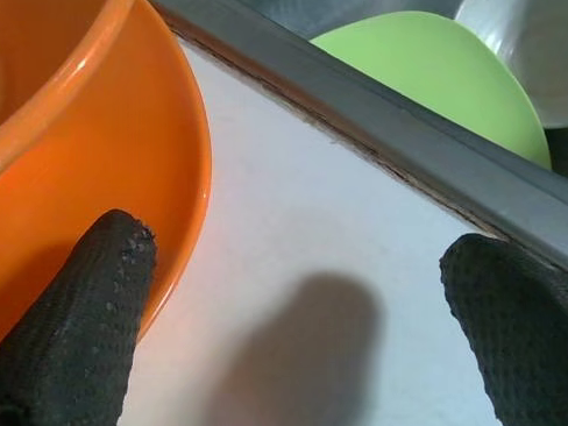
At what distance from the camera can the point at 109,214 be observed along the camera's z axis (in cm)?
9.0

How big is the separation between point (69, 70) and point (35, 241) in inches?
2.51

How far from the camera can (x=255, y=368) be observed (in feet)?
0.38

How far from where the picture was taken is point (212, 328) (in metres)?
0.12

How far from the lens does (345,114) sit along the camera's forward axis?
160mm

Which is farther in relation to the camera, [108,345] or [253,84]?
[253,84]

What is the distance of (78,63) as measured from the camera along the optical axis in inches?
2.84

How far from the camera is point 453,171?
15.0cm

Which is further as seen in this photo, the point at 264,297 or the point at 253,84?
the point at 253,84

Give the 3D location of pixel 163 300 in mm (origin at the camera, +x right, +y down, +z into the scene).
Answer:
(-26, 19, 98)

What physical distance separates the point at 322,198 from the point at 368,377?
53 millimetres

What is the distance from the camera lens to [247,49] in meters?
0.17

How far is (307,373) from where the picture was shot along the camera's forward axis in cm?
11.6

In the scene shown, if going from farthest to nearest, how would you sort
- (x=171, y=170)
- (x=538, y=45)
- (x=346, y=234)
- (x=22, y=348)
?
(x=538, y=45)
(x=346, y=234)
(x=171, y=170)
(x=22, y=348)

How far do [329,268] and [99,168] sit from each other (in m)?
0.07

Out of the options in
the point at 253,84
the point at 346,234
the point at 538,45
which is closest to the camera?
the point at 346,234

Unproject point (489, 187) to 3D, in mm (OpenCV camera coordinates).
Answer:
(63, -8, 148)

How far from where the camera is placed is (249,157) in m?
0.15

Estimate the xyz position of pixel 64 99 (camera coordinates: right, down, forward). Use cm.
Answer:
(-3.5, -1.8, 7.1)

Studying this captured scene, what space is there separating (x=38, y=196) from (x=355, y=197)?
3.57 inches

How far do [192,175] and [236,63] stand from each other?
72 millimetres

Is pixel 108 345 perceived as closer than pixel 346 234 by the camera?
Yes

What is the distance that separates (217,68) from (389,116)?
0.207ft
